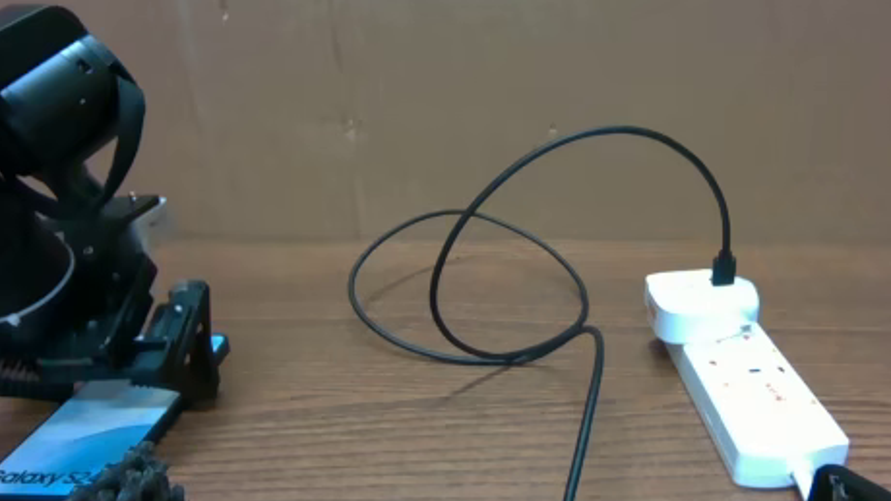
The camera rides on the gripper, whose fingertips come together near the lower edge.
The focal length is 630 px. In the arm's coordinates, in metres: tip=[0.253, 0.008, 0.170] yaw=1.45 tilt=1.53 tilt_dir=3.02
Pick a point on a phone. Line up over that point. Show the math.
Phone: pixel (117, 414)
Spot straight below the gripper: below the picture
Offset right in the picture ≈ -0.242 m
Offset up in the picture ≈ 0.232 m
Picture right, in the arm's axes = (cos(yaw), sin(yaw)) = (cos(1.45), sin(1.45)) = (0.121, 0.993)
Picture up, in the arm's axes = (-sin(yaw), cos(yaw)) = (-0.993, 0.121)
Move = offset right * picture right + offset up * picture up = -0.242 * (0.121, 0.993) + 0.232 * (-0.993, 0.121) = (-0.260, -0.212) m
New position = tip + move = (0.253, 0.008) + (-0.260, -0.212) = (-0.007, -0.204) m
Distance to move = sqrt((-0.260)^2 + (-0.212)^2) = 0.335 m
Lined up before moving (within 0.02 m)? 0.335 >= 0.02, so no
